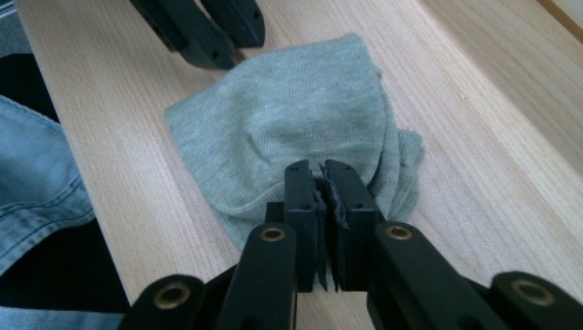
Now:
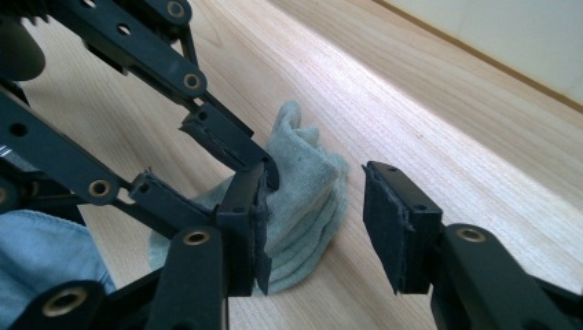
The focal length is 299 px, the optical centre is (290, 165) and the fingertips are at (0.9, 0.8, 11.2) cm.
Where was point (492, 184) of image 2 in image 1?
[529, 168]
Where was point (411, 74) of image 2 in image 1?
[471, 22]
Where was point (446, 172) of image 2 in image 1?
[482, 145]
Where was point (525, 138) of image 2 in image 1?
[581, 124]
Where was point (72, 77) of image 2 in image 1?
out of view
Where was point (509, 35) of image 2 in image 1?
out of view
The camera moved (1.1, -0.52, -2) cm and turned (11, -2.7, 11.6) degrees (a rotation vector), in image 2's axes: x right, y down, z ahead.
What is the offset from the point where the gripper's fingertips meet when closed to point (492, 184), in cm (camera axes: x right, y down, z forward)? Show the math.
In image 1: (529, 168)
Lens distortion: small
With the camera's turn undone = (529, 168) rotated by (-11, 2.7, -11.6) degrees = (556, 175)
Parallax in x = 556 − 492 = 64 px
Pixels from centre = 556 − 290 = 266 px
Depth = (focal length × move right − pixels from centre × move ahead) / parallax = (299 × 1.1 − 266 × (-2)) / 64 = (328.9 − (-532)) / 64 = 860.9 / 64 = 13.5 cm
Right of the camera = (x − centre x) × depth / focal length = (492 − 290) × 13.5 / 299 = 9.1 cm
Down from the camera = (y − centre y) × depth / focal length = (184 − 165) × 13.5 / 299 = 0.9 cm
Offset = (right, down, depth) − fingertips = (9.1, 0.9, 13.5) − (0.9, 0.8, 11.2) = (8.2, 0.1, 2.3) cm
Between the fingers? no
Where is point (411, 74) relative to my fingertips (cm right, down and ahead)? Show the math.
In image 1: (471, 22)
Lens distortion: small
With the camera's turn undone = (471, 22) rotated by (-11, 2.7, -11.6) degrees = (450, 52)
Parallax in x = 450 − 411 = 39 px
Pixels from centre = 450 − 290 = 160 px
Depth = (focal length × move right − pixels from centre × move ahead) / parallax = (299 × 1.1 − 160 × (-2)) / 39 = (328.9 − (-320)) / 39 = 648.9 / 39 = 16.6 cm
Right of the camera = (x − centre x) × depth / focal length = (411 − 290) × 16.6 / 299 = 6.7 cm
Down from the camera = (y − centre y) × depth / focal length = (74 − 165) × 16.6 / 299 = -5.1 cm
Offset = (right, down, depth) − fingertips = (6.7, -5.1, 16.6) − (0.9, 0.8, 11.2) = (5.8, -5.9, 5.4) cm
Between the fingers? no
